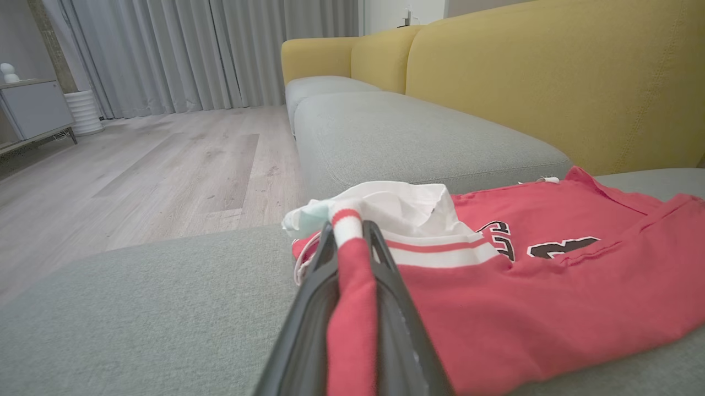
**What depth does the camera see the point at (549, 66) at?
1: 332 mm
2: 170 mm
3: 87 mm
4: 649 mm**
4

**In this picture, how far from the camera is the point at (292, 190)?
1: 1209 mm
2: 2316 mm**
1

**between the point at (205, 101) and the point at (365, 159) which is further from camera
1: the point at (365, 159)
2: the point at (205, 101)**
2

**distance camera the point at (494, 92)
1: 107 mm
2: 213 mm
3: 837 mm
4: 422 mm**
3

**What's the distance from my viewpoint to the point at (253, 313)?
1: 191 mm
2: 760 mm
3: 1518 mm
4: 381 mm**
1

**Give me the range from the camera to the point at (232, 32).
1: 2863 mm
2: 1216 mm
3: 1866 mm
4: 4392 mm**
1

